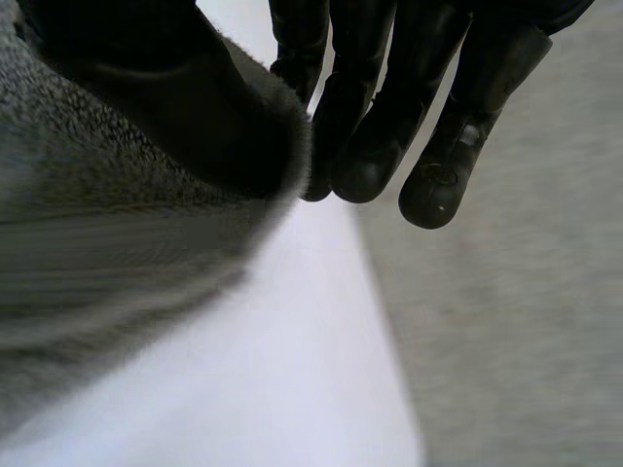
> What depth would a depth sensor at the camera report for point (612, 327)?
47.6 cm
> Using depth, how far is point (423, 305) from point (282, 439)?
31.2 cm
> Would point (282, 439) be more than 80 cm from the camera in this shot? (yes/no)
No
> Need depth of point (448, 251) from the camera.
57.8 cm
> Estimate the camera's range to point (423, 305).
60.4 cm
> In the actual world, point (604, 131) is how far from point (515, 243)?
17.1 cm
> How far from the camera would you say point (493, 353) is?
55.4 cm
